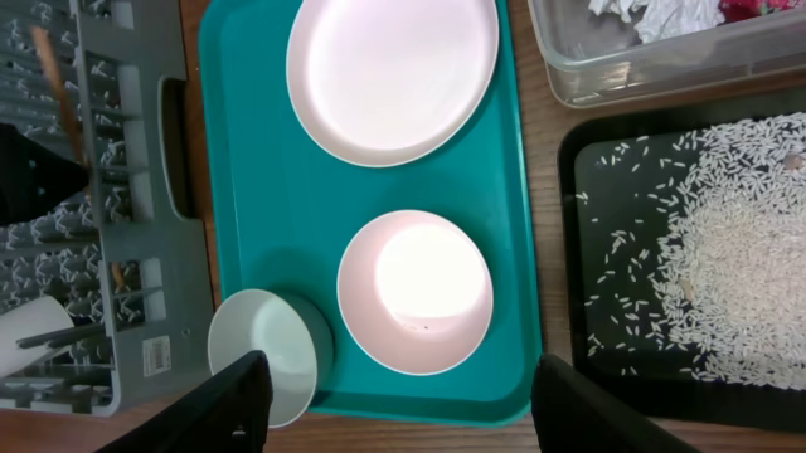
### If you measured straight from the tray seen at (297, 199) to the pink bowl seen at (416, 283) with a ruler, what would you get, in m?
Approx. 0.142 metres

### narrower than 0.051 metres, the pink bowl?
No

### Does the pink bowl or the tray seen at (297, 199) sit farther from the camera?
The tray

